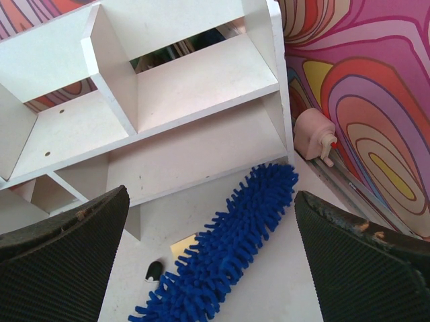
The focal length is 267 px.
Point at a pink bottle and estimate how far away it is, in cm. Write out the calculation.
Pixel: (315, 134)
Endpoints: (311, 159), (318, 110)
Span in the image = √((318 - 311)² + (159 - 110)²) = 49 px
Physical span ≈ 9.5 cm
Depth = focal length · physical span / span in the image = 267 · 9.5 / 49 = 51.8 cm
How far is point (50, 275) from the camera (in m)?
0.08
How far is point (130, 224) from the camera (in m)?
0.51
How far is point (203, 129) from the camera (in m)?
0.48
